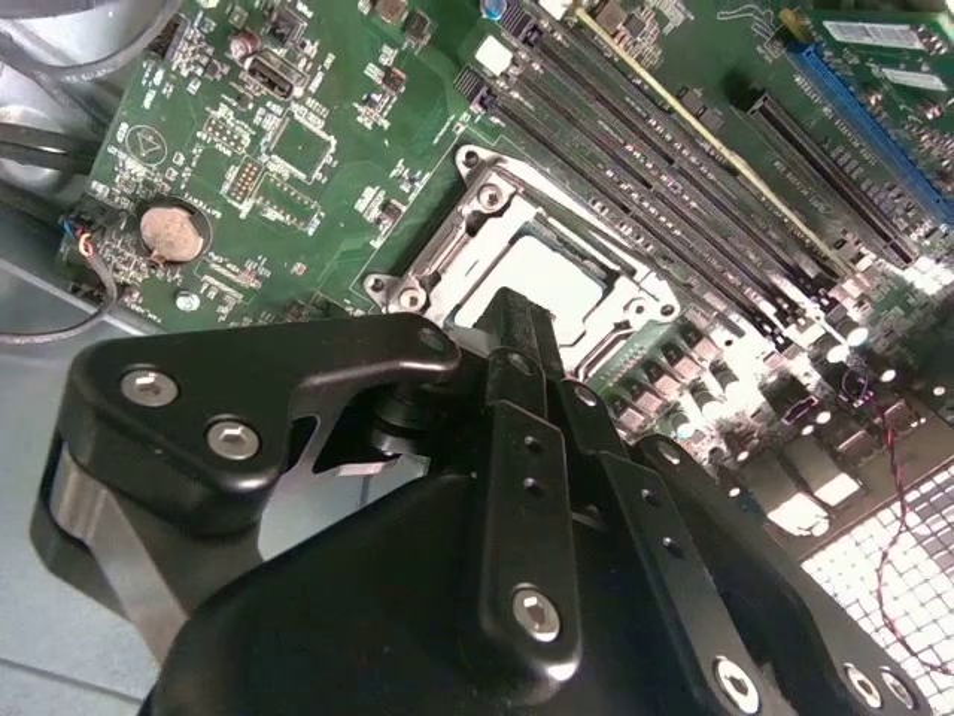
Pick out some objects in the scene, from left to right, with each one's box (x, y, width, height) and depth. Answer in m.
gray cable: [0, 0, 183, 82]; 0.189 m
gray cable: [0, 254, 119, 92]; 0.189 m
gray cable: [0, 121, 101, 37]; 0.194 m
gray cable: [0, 140, 95, 35]; 0.196 m
gray cable: [24, 73, 86, 63]; 0.197 m
green motherboard: [70, 0, 884, 434]; 0.201 m
black RAM slot: [748, 92, 170, 175]; 0.204 m

